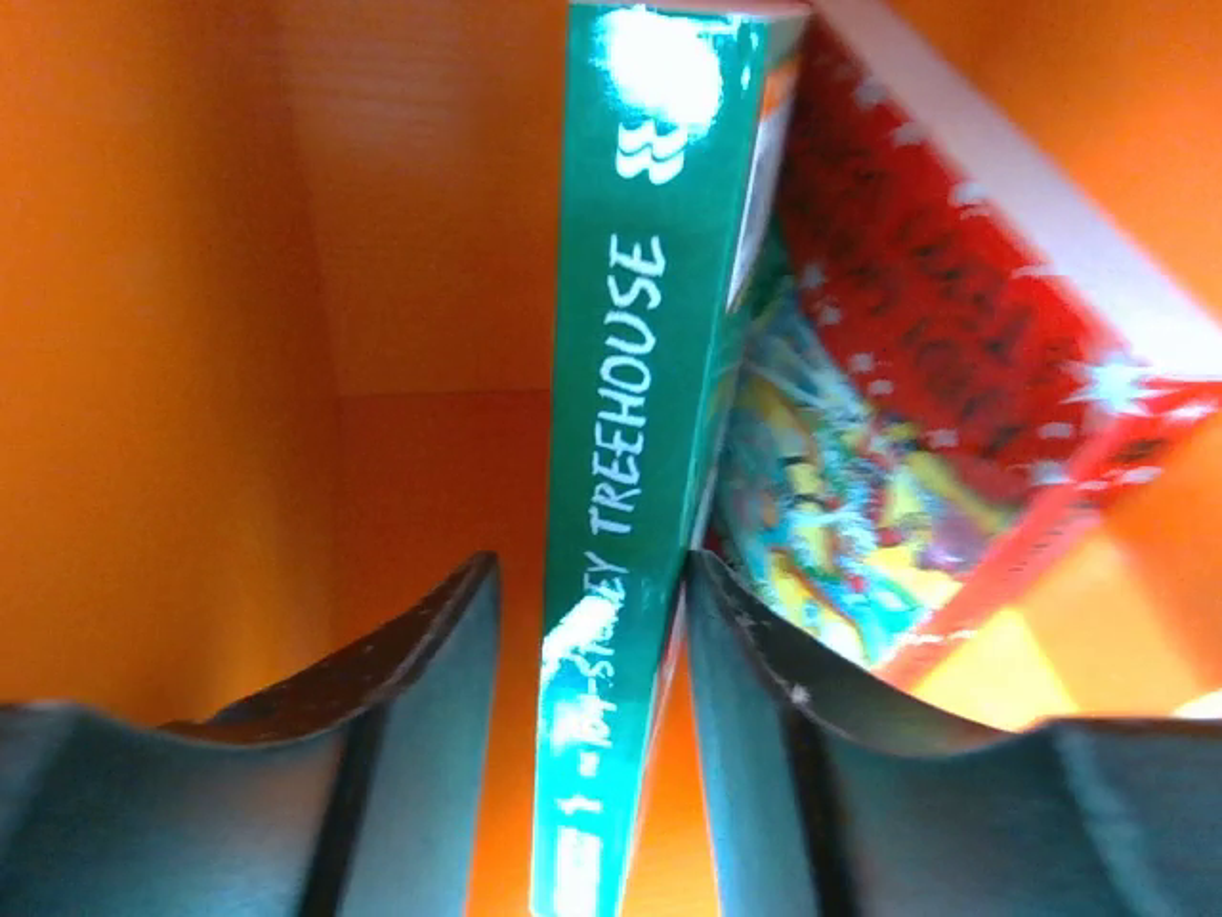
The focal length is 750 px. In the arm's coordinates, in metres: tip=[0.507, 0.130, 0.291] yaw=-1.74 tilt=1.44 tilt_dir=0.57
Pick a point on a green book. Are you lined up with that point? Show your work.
Green book: at (676, 90)
Where the gripper would land if lowered vertically: (858, 557)
Gap right in the picture ≈ 0.062 m (measured in the arm's xy plane; from this camera angle, the point appears left of the landing spot)
Gap up in the picture ≈ 0.066 m
Picture right, in the arm's axes = (cos(yaw), sin(yaw)) = (cos(-1.74), sin(-1.74)) = (-0.168, -0.986)
Picture up, in the arm's axes = (-sin(yaw), cos(yaw)) = (0.986, -0.168)
Move = gap right * picture right + gap up * picture up = 0.062 * (-0.168, -0.986) + 0.066 * (0.986, -0.168) = (0.055, -0.072) m
New position = tip + move = (0.507, 0.130) + (0.055, -0.072) = (0.562, 0.058) m
Length of the move = sqrt(0.055^2 + (-0.072)^2) = 0.091 m
Lined up (within 0.02 m)? 0.091 >= 0.02, so no
